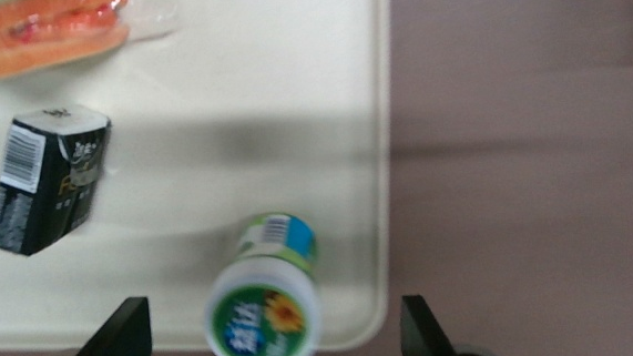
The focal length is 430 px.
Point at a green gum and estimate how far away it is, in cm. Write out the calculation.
Position in the image: (263, 315)
Opposite edges: (211, 296), (317, 296)
Span in pixels = 317 - 211 = 106 px
True span ~ 5.0 cm
Depth = focal length * true span / span in pixels = 430 * 5.0 / 106 = 20.3 cm
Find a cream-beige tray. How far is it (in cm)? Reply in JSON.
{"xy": [258, 53], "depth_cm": 24.9}
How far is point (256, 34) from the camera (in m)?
0.247
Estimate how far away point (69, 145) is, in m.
0.222
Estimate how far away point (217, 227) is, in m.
0.276
